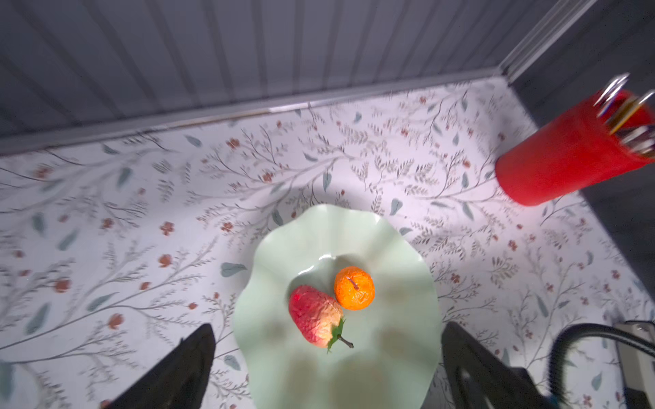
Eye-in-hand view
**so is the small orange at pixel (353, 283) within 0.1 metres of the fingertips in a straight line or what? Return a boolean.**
false

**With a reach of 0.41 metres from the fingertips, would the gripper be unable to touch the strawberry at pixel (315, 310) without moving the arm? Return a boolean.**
false

